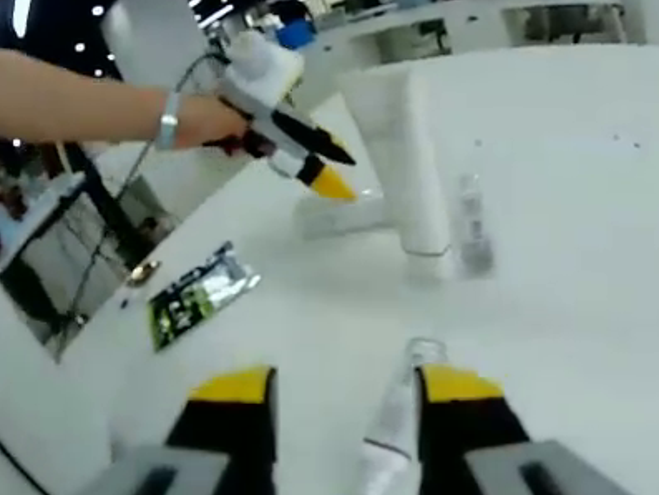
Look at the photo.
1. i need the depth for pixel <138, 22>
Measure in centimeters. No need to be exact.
325
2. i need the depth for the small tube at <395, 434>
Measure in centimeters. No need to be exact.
18
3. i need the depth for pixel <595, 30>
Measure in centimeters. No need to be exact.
183
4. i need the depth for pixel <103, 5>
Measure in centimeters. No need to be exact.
308
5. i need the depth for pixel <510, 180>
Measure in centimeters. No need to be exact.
35
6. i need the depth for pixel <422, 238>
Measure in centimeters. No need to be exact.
27
